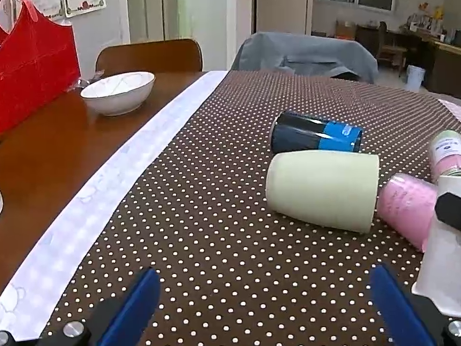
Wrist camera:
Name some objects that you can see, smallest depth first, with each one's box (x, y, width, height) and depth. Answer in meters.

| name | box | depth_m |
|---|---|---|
| pink cup | [377, 173, 60, 79] | 0.261 |
| black blue can | [271, 111, 92, 43] | 0.356 |
| white bowl | [81, 72, 74, 44] | 0.490 |
| brown wooden chair | [96, 39, 107, 37] | 0.891 |
| white trash bin | [406, 65, 19, 27] | 3.300 |
| brown wooden chair | [376, 21, 31, 50] | 3.884 |

